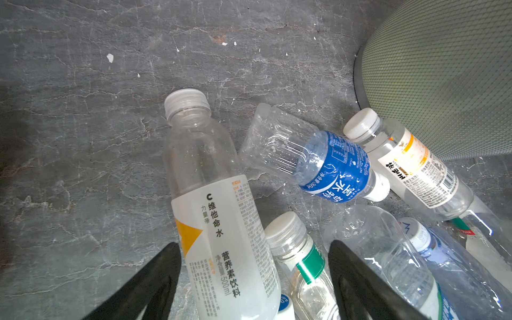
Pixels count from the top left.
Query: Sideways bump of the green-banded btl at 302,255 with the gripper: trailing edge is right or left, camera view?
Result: left
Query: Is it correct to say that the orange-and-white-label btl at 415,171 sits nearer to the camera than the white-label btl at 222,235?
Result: no
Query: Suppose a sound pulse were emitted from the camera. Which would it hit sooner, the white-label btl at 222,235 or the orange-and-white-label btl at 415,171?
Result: the white-label btl
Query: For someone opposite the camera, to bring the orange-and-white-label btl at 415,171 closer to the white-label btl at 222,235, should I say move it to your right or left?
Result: right
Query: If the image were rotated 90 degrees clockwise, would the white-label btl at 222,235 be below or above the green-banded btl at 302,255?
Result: above
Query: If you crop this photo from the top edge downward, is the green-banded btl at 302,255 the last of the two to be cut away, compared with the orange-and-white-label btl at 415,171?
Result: yes
